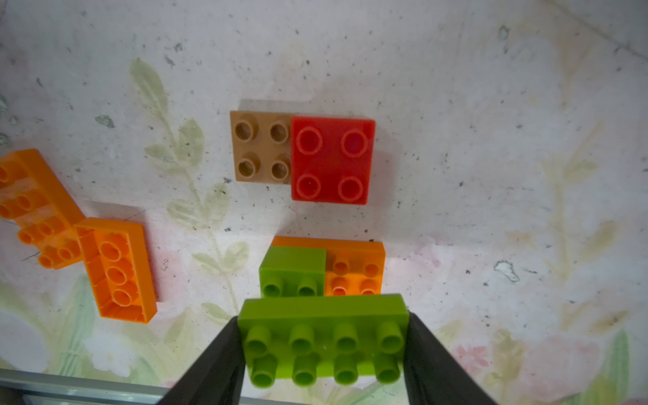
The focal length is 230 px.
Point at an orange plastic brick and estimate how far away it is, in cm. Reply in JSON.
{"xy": [113, 248], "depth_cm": 13.2}
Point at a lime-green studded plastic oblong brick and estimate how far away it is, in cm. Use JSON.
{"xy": [340, 336], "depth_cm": 8.1}
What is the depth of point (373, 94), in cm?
10.6
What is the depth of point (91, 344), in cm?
17.8
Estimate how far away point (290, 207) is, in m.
0.128
